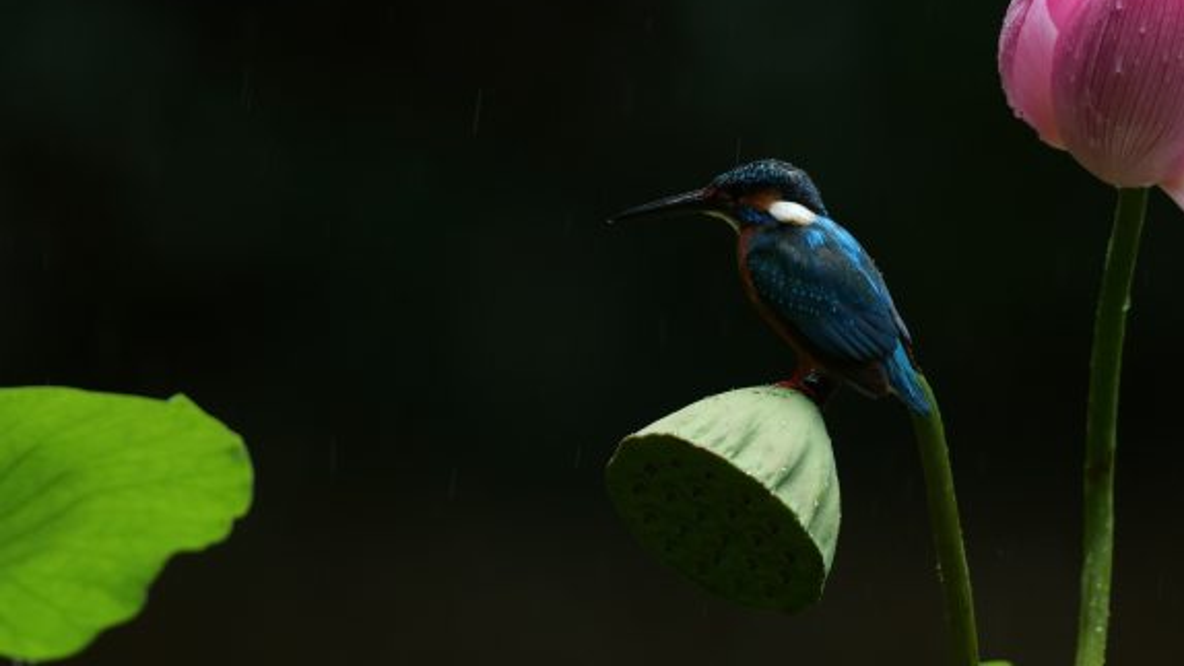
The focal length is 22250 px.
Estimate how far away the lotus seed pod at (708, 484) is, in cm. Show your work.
Edges: (609, 494), (841, 494)
Physical size ~ 9.5 cm
Apparent size = 841 - 609 = 232 px
Distance from the camera = focal length * physical size / apparent size = 22250 * 9.5 / 232 = 911.1 cm
